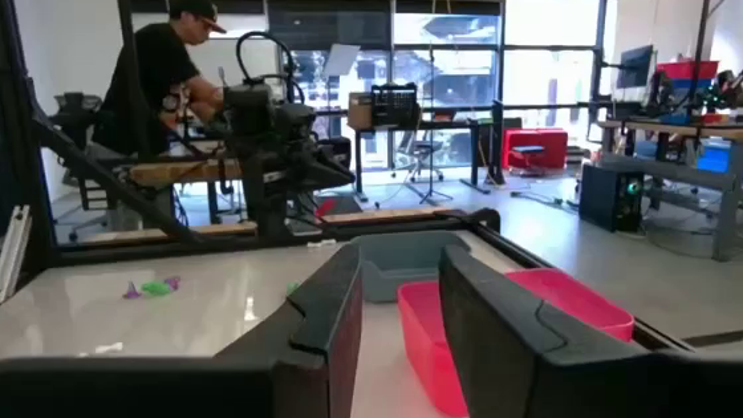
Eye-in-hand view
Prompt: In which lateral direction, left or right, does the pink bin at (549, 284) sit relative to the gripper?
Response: right

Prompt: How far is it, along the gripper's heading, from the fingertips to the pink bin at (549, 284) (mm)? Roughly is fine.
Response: 308

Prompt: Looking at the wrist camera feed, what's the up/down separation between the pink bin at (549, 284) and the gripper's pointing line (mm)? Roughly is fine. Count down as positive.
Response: 197

